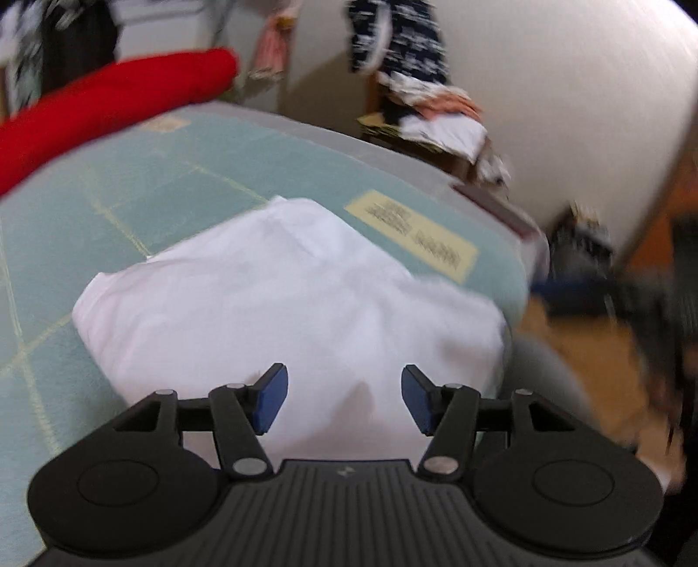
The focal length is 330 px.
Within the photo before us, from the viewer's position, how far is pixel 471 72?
40.56 inches

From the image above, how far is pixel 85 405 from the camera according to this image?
0.167m

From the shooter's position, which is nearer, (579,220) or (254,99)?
(579,220)

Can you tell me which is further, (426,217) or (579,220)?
(579,220)

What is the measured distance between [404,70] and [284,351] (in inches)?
44.64

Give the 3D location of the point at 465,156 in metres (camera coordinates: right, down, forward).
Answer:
(0.376, -0.442, 0.915)

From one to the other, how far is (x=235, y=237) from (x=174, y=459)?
0.774 feet

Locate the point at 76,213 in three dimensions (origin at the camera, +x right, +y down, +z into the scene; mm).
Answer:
(-351, -108, 309)

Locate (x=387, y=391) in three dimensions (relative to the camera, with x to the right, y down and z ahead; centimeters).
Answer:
(2.7, 6.2, 20.6)

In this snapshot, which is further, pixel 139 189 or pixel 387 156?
pixel 387 156

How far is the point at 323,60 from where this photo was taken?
1.361m

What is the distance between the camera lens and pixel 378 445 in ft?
0.586

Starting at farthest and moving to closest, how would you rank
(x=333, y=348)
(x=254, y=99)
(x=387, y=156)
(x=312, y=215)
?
(x=254, y=99)
(x=387, y=156)
(x=312, y=215)
(x=333, y=348)

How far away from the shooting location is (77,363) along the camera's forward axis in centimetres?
18.6

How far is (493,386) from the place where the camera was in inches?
8.59

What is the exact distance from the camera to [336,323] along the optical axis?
0.237m

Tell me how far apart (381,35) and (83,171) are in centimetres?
93.8

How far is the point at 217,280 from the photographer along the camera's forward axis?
239 millimetres

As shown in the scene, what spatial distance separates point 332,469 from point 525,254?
0.437 meters

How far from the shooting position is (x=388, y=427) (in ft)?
0.617

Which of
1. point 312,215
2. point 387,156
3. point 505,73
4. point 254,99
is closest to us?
point 312,215

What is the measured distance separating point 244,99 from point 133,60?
150.0cm

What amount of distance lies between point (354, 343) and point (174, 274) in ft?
0.494
